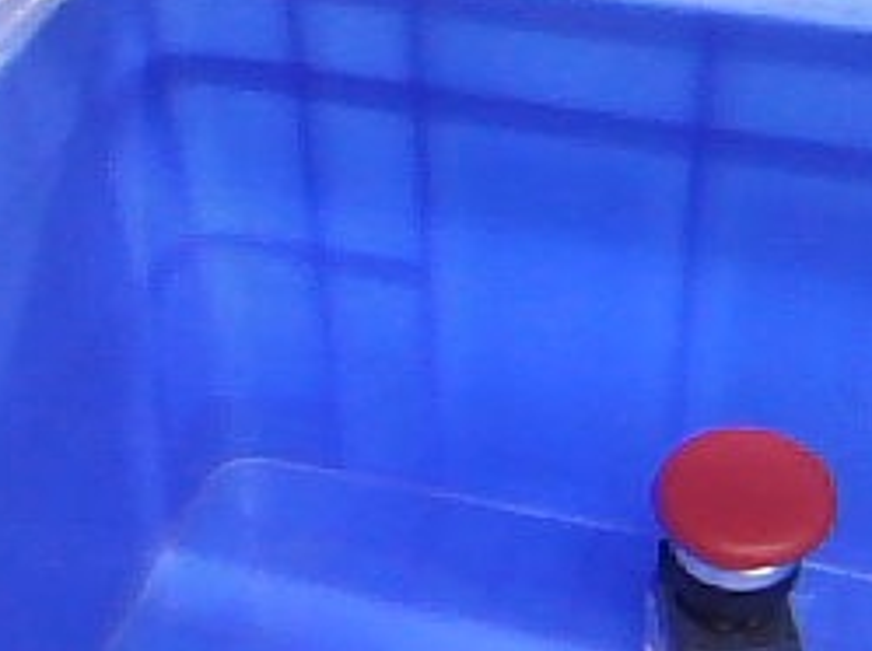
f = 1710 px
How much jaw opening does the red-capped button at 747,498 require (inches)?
It's about 1.4 inches across.
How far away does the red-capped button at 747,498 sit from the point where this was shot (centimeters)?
It's about 35.0 centimeters away.
